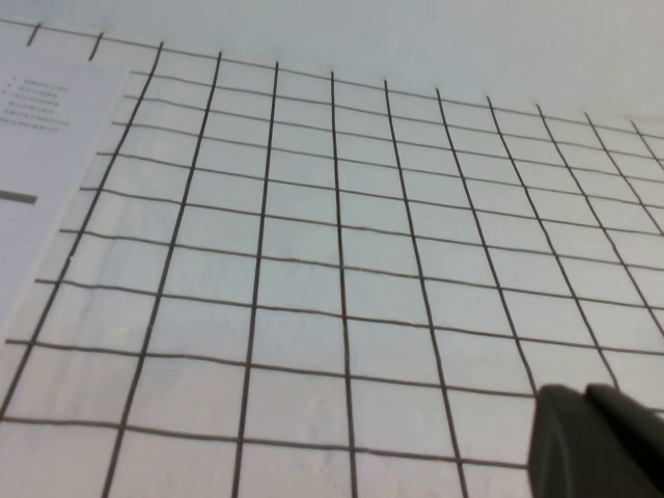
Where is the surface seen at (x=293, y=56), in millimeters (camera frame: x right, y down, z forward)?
(-33, -186, 568)

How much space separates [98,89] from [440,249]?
277mm

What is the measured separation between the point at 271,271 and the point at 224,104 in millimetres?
190

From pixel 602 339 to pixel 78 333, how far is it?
0.303 meters

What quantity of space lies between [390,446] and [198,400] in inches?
3.69

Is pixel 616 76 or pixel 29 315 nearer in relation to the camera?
pixel 29 315

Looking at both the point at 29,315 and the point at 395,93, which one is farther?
the point at 395,93

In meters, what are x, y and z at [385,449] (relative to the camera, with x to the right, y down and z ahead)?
(0.026, 0.089, 0.300)

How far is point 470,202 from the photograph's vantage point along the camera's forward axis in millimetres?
476

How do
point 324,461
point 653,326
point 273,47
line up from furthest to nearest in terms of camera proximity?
point 273,47
point 653,326
point 324,461

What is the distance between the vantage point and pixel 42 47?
49.8 cm

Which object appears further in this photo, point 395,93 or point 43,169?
point 395,93

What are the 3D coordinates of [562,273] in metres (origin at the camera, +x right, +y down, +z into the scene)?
(0.160, 0.007, 0.436)

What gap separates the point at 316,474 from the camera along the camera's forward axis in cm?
28.2

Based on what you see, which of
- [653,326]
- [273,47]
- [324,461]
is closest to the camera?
[324,461]

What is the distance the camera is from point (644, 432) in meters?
0.095

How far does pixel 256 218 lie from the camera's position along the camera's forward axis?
40.5 cm

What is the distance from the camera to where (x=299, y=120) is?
1.670 feet

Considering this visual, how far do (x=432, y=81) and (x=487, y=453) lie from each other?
0.384m

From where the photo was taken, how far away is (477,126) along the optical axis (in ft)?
1.879

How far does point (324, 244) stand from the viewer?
15.83 inches

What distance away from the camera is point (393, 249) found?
1.360 ft

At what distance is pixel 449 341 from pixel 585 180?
0.263 metres
